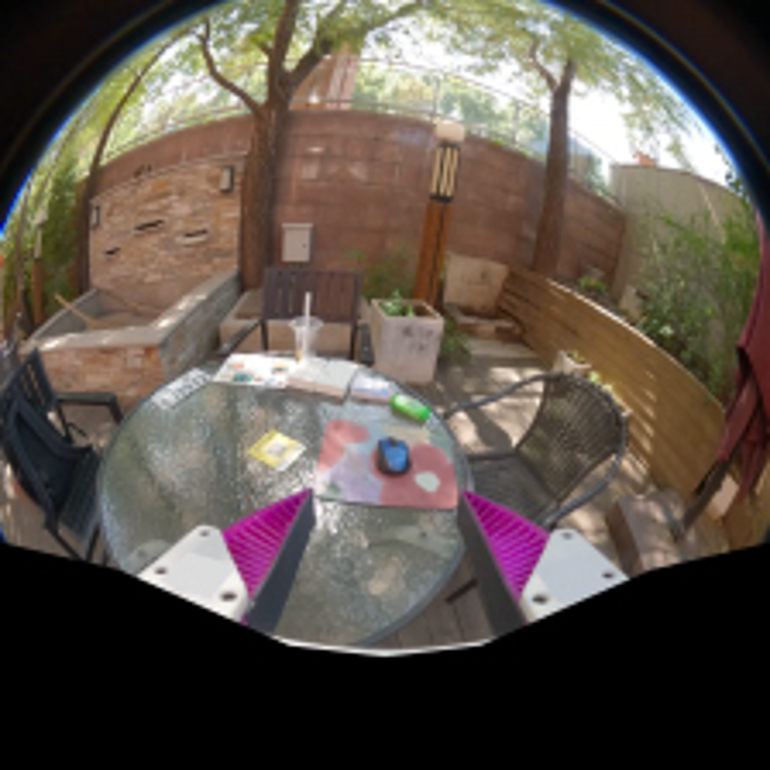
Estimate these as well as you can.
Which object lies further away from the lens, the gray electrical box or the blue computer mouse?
the gray electrical box
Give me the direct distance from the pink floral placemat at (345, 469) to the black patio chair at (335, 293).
105.2 cm
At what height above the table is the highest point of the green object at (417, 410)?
2.4 cm
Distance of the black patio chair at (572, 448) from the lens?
89.7 cm
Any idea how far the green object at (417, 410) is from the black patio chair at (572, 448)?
64.5 cm
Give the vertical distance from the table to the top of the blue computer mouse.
3.5 cm
